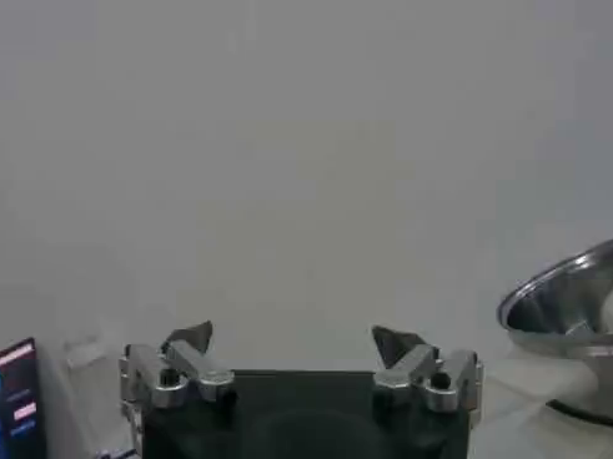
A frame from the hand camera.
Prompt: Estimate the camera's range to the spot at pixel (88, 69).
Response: About 0.666 m

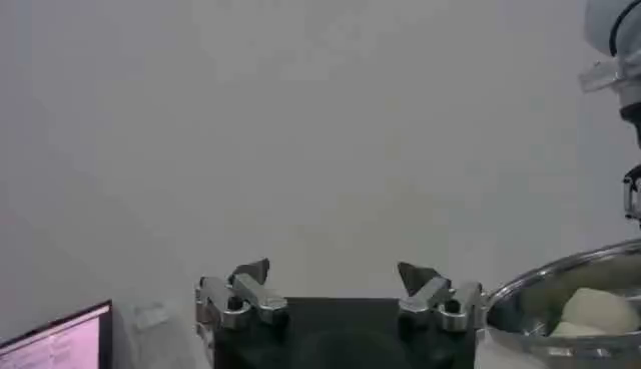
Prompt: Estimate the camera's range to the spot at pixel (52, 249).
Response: About 0.770 m

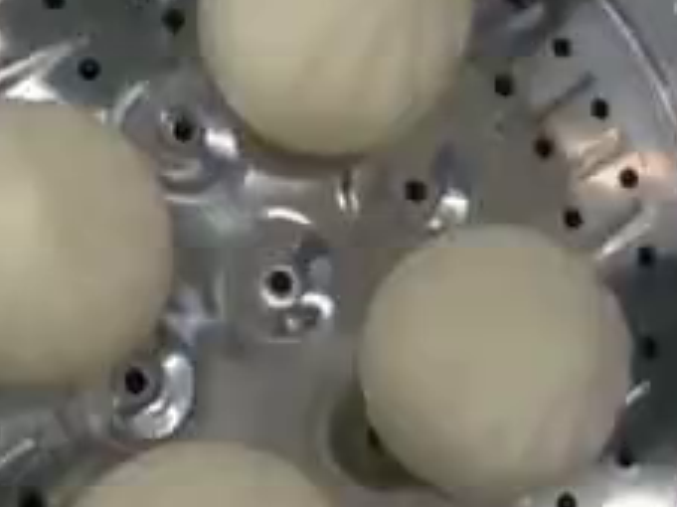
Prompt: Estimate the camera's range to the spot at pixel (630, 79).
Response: About 0.319 m

